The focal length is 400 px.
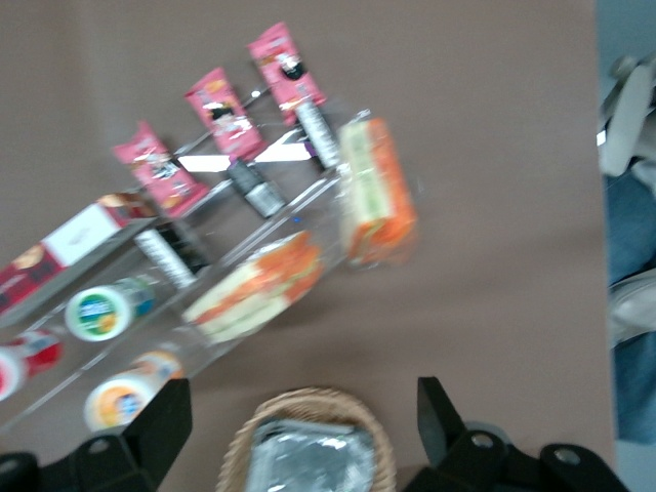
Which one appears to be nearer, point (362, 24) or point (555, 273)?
point (362, 24)

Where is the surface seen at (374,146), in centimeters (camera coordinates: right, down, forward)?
(4.1, -9.7, 38.3)

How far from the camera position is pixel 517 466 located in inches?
3.65

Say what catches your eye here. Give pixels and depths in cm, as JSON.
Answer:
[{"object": "foil tray", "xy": [304, 457], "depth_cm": 52.9}, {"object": "sandwich", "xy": [377, 192], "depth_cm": 34.2}]

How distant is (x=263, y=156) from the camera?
0.558 meters

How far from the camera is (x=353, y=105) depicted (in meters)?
0.568

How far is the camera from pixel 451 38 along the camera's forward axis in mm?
572

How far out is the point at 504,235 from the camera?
594 millimetres

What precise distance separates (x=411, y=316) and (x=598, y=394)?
0.329 meters

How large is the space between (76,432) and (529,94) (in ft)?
2.720

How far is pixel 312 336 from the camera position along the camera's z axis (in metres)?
0.583

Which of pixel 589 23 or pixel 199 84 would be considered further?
pixel 589 23

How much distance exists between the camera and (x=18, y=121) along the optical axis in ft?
1.772

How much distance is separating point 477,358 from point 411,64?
0.450 m

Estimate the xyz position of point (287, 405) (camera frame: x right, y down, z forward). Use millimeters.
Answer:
(-61, 216, 534)

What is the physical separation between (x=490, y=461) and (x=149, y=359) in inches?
15.56

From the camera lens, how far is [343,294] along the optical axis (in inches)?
22.94

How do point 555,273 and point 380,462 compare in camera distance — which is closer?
point 380,462
